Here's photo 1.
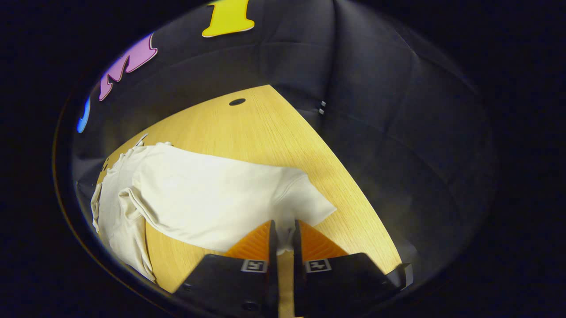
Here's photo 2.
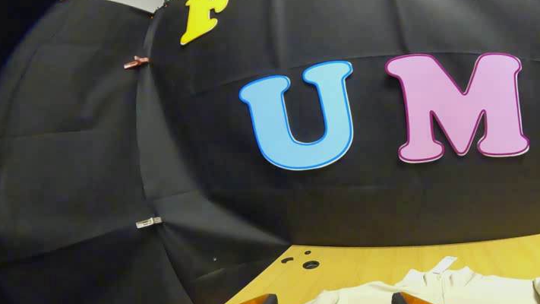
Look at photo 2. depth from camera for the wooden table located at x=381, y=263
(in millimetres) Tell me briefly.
Around 549 mm.
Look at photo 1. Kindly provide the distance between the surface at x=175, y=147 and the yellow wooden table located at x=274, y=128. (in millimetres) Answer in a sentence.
The distance is about 250 mm.
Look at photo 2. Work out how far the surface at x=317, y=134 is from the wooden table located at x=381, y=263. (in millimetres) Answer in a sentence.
I'd say 445 mm.
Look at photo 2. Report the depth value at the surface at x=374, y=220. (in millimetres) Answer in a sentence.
It's roughly 622 mm from the lens.
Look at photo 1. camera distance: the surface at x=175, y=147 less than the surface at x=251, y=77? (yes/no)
yes
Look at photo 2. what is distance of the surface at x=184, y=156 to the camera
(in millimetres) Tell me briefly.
899 mm or so.
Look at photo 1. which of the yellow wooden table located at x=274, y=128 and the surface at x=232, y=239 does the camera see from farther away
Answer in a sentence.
The yellow wooden table located at x=274, y=128 sits farther back.
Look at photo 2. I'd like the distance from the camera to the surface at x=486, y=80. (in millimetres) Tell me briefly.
About 391 mm from the camera.
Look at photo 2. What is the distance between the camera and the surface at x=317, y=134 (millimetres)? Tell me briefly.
About 648 mm from the camera.
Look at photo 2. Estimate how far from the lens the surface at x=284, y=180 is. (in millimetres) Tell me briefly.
Maybe 730 mm.
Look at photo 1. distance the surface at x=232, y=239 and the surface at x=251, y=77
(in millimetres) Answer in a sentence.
The distance is about 607 mm.
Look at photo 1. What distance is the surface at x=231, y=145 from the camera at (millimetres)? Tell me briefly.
Around 252 mm.
